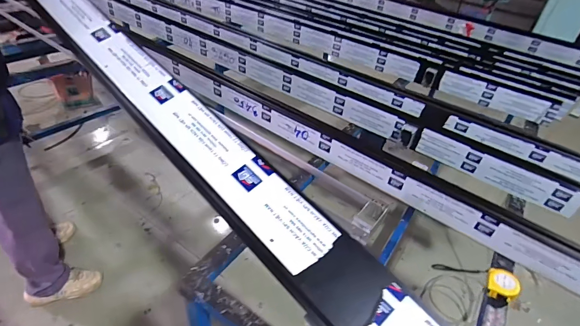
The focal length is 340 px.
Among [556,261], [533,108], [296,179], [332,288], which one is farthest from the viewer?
[533,108]

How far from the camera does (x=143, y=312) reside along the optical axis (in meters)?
1.49

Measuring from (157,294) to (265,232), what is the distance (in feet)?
4.32

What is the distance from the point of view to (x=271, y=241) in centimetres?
46.8

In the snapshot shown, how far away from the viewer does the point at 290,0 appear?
2.27 m

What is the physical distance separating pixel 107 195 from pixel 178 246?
2.051ft

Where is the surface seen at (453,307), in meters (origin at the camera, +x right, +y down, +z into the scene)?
(0.780, 0.691, 1.628)

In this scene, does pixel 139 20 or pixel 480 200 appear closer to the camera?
pixel 480 200

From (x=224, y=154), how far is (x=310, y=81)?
878 millimetres

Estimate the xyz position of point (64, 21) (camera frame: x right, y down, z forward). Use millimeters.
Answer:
(-510, -319, 768)

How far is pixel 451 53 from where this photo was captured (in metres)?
1.78

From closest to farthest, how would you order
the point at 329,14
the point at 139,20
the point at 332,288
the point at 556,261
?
the point at 332,288
the point at 556,261
the point at 139,20
the point at 329,14

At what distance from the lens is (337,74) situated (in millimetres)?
1458

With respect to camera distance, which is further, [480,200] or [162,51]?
[162,51]

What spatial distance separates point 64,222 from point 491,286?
196.1cm

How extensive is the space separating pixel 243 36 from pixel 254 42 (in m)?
0.10

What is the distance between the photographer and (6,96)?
1.14 metres

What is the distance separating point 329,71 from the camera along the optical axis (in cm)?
148.2

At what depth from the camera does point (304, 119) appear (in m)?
1.16

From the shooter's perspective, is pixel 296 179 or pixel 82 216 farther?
pixel 82 216

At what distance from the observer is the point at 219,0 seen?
2.18 metres

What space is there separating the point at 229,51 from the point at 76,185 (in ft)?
4.23

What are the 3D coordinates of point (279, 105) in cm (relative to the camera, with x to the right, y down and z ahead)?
(-3.7, -20.1, 118.2)
